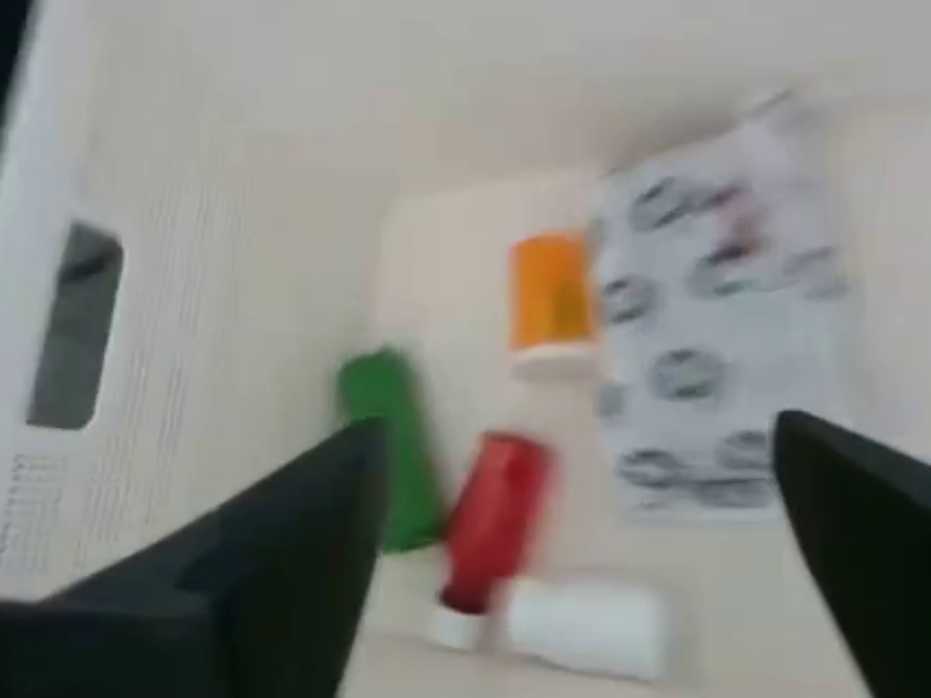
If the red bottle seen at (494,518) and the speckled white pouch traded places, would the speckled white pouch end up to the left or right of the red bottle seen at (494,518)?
Left.
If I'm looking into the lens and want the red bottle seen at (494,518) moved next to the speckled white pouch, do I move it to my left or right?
Left.
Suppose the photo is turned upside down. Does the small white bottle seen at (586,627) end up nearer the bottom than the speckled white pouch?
No.
